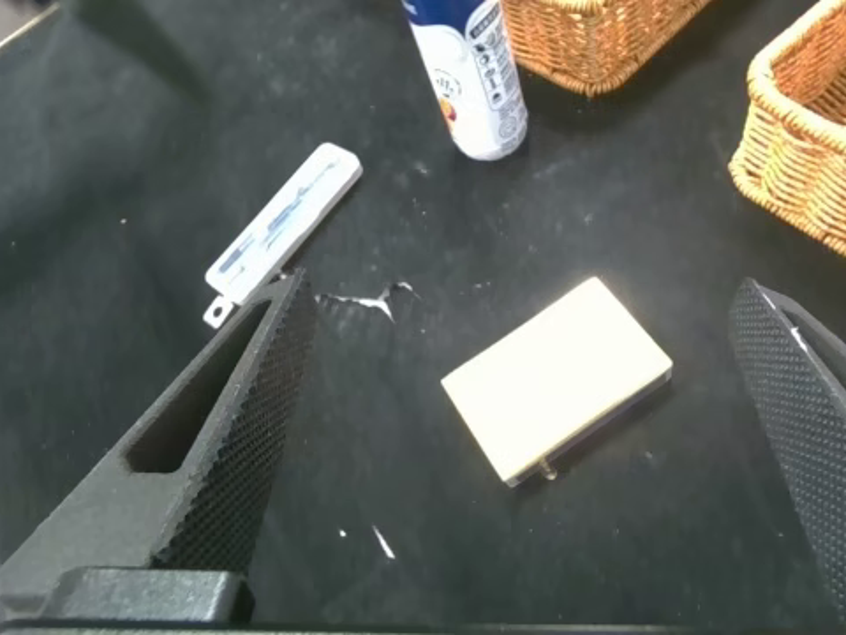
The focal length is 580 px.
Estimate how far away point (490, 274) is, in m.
0.335
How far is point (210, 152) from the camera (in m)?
0.447
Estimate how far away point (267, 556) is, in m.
0.295
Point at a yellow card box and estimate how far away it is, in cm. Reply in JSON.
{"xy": [563, 373], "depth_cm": 27.9}
